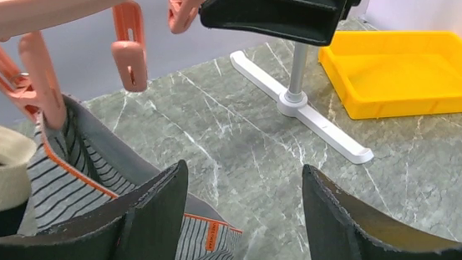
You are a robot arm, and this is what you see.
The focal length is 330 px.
the striped grey underwear lateral displacement:
Left 106 mm
jaw tip to the pink clip at (34, 90) distance:
111 mm
TCP to the striped grey underwear along tool axis:
34 mm
